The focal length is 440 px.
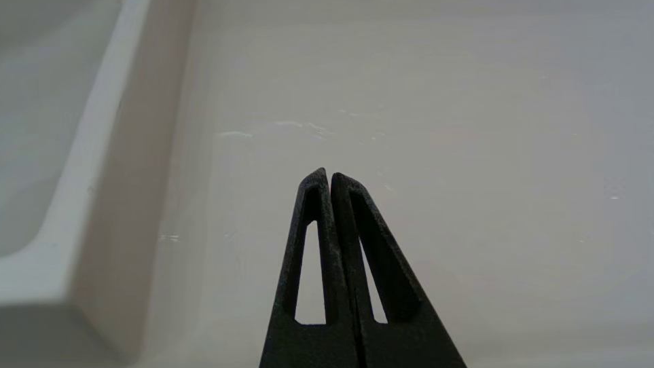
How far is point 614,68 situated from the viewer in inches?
11.88

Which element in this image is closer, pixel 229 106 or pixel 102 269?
pixel 102 269

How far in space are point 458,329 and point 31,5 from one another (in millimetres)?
410

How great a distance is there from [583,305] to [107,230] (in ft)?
0.666

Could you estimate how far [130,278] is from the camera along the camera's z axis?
7.01 inches

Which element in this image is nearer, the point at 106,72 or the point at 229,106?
the point at 106,72

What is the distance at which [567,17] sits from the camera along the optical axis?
0.341m

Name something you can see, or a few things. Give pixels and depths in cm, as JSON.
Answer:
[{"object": "counter", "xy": [442, 130], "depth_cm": 26.6}]

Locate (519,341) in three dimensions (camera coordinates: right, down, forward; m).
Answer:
(0.081, 0.066, 0.185)

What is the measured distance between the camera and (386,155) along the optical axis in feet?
0.830

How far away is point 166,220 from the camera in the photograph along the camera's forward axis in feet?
0.731

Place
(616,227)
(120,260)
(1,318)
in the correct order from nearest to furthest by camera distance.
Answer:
(1,318), (120,260), (616,227)

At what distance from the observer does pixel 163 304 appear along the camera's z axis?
0.193 metres

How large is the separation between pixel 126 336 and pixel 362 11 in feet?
0.939

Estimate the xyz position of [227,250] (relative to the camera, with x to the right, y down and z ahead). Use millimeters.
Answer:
(-50, 33, 212)

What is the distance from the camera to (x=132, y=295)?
179 mm

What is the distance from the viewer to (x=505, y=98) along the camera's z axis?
283mm

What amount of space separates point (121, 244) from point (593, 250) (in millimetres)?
215
